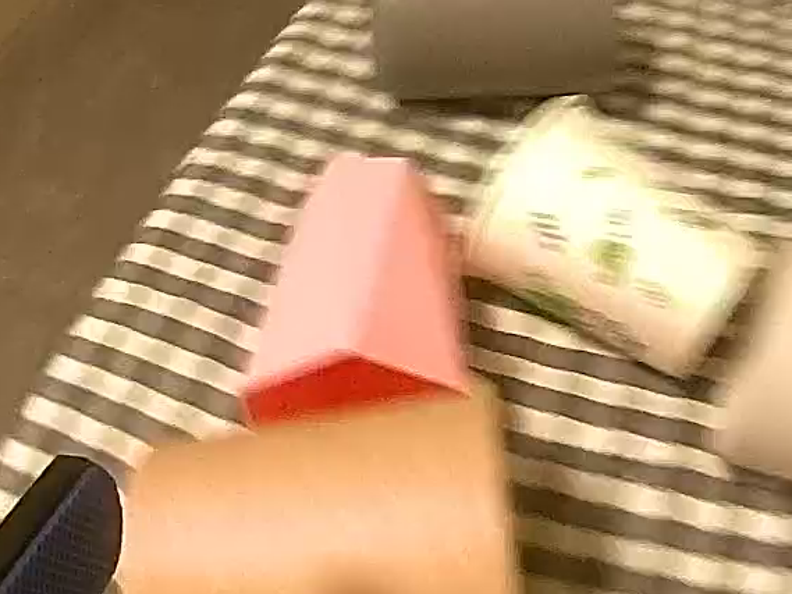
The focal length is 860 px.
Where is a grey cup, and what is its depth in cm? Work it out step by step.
Location: (496, 17)
Edge pixels: (373, 20), (613, 15)
Size in the image = √((613 - 373)² + (20 - 15)²) = 240 px
Real size ≈ 9.6 cm
Distance = focal length · real size / size in the image = 860 · 9.6 / 240 = 34.4 cm
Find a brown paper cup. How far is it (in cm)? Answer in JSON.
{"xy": [327, 566], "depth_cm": 16.4}
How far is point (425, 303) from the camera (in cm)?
23.7
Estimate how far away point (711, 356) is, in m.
0.289
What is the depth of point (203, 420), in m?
0.267
